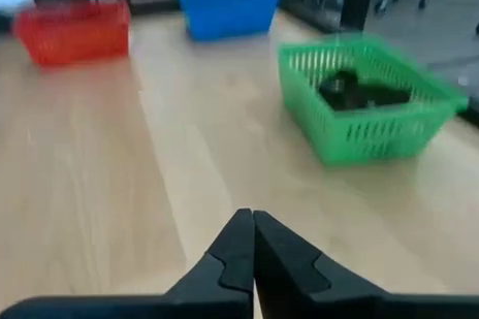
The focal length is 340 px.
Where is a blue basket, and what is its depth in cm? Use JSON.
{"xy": [229, 7], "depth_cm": 50.2}
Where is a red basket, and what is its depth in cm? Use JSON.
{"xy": [72, 31], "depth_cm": 44.2}
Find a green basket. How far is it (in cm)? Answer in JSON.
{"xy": [361, 135], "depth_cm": 26.3}
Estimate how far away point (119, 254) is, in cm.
22.4
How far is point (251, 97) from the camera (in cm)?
39.2
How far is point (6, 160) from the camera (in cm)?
30.7
